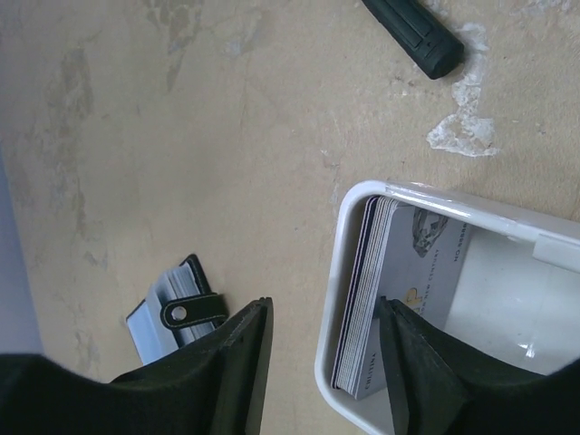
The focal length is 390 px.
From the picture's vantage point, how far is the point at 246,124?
10.76 inches

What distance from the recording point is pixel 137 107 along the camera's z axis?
14.79 inches

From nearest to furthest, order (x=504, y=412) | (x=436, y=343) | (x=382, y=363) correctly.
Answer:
(x=504, y=412) → (x=436, y=343) → (x=382, y=363)

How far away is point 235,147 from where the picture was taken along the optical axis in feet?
0.937

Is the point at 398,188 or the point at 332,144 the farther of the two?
the point at 332,144

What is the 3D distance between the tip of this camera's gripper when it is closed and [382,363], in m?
0.035

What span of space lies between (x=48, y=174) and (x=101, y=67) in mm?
222

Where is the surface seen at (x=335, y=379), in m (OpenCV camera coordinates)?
(0.019, 0.067, 0.160)

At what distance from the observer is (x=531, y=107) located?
0.495ft

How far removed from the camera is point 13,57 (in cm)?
61.1

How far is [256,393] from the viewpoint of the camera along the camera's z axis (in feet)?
0.378

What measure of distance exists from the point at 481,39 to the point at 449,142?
0.046 m

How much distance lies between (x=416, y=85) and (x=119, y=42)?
0.313 m

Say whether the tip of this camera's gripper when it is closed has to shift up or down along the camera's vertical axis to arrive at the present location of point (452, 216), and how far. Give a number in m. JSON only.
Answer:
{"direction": "up", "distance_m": 0.038}

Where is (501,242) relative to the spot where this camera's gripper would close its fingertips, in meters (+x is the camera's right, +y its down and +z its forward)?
(0.079, -0.027, 0.017)

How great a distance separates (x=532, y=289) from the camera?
156mm

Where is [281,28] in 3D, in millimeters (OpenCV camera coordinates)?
(-5, -115, 242)

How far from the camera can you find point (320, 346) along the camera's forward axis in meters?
0.162

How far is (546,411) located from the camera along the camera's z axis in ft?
0.128

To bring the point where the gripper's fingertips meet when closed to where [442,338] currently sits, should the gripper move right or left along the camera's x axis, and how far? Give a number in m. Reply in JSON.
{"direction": "right", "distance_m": 0.026}

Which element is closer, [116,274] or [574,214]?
[574,214]

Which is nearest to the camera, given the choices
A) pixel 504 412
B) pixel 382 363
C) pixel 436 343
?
pixel 504 412

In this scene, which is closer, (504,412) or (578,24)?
(504,412)

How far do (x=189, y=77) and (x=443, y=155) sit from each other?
21.5 cm

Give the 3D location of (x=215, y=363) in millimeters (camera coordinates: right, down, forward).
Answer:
(-16, 31, 86)

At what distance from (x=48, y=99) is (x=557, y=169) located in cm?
57.8

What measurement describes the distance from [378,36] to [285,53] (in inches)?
2.60
